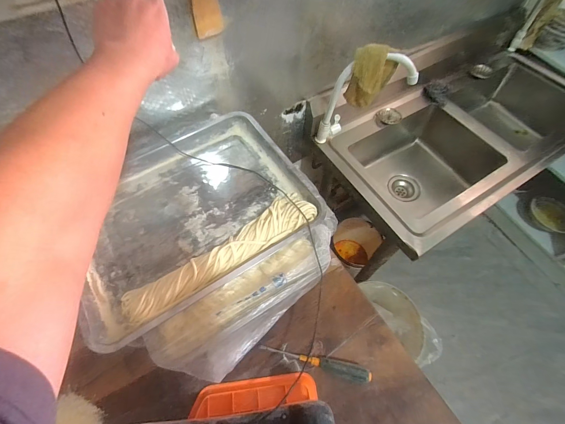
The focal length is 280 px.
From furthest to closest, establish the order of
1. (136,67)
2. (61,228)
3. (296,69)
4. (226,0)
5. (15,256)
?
(296,69) → (226,0) → (136,67) → (61,228) → (15,256)

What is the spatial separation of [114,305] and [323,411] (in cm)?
36.5

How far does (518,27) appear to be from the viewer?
41.97 inches

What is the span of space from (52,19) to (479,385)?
172.0 centimetres

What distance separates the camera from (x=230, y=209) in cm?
54.6

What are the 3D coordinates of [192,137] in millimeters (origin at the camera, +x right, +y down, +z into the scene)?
(-196, -162, 609)

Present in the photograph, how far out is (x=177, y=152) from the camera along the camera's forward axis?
605mm

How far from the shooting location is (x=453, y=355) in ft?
4.05

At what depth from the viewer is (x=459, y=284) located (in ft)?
4.46

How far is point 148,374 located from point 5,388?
0.43m

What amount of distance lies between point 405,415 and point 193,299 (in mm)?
390

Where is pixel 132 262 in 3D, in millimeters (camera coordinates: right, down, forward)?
(-271, 91, 503)

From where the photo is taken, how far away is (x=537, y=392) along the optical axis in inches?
42.75

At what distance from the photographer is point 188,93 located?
0.58m

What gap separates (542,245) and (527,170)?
2.897 feet

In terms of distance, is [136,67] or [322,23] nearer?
[136,67]

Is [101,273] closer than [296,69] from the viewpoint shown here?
Yes

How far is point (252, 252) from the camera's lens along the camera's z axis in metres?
0.49

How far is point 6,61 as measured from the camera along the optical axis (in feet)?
1.29

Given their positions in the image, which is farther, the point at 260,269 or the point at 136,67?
the point at 260,269

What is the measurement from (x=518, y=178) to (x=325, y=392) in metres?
0.88

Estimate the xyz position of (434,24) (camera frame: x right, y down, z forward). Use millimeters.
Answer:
(473, -583, 868)

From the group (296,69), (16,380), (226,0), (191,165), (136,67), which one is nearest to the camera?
(16,380)
